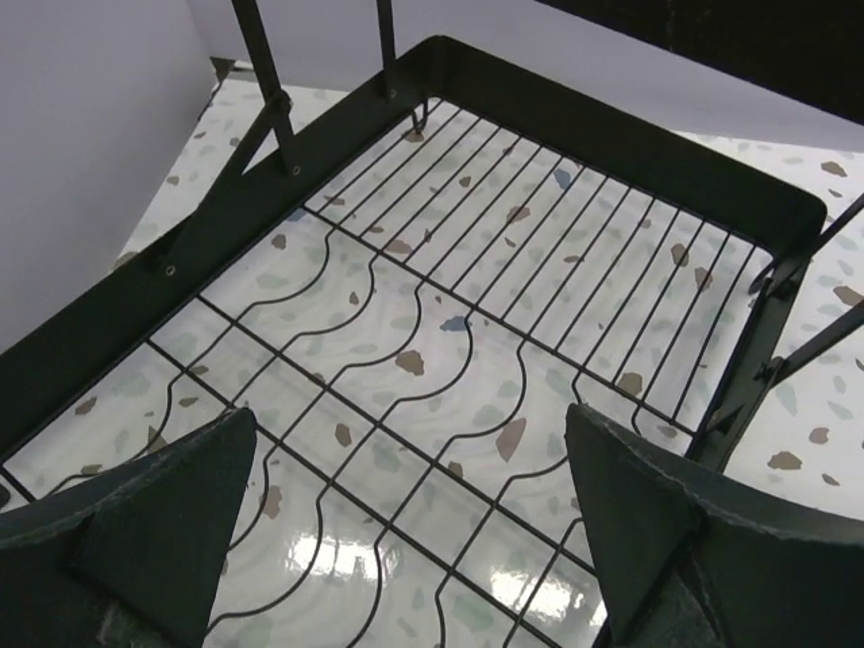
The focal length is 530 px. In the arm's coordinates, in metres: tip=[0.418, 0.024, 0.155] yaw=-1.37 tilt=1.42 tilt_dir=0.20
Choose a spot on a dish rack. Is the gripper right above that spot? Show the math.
Dish rack: pixel (527, 253)
Where the gripper would land: (424, 528)
Gap right in the image ~ 0.069 m
Gap up in the image ~ 0.179 m
Image right, in the arm's axes = (cos(yaw), sin(yaw)) = (cos(-1.37), sin(-1.37)) = (0.199, -0.980)
Image up, in the arm's axes = (-sin(yaw), cos(yaw)) = (0.980, 0.199)
Move = gap right * image right + gap up * image up = 0.069 * (0.199, -0.980) + 0.179 * (0.980, 0.199) = (0.189, -0.032) m
Target = tip + move = (0.418, 0.024) + (0.189, -0.032) = (0.607, -0.008) m
Distance to move = sqrt(0.189**2 + (-0.032)**2) = 0.192 m
Lined up (within 0.02 m)? 0.192 >= 0.02, so no
